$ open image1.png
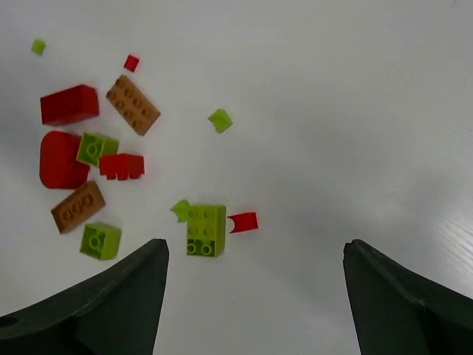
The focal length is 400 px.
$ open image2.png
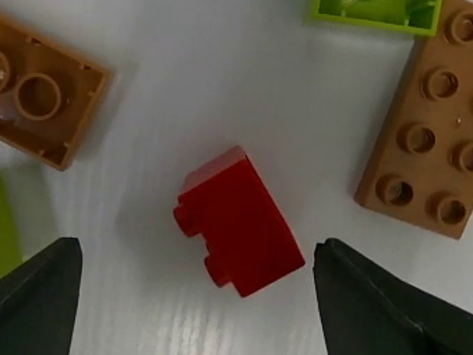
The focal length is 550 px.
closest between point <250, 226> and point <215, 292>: point <250, 226>
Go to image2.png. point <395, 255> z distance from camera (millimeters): 172
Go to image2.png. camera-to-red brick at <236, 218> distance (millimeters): 138
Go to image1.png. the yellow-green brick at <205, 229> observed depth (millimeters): 361
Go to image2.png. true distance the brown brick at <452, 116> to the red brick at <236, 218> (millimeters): 69
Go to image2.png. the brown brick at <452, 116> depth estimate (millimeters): 157
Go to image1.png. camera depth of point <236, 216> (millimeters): 357
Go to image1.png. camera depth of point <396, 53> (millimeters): 320
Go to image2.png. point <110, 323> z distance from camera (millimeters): 173
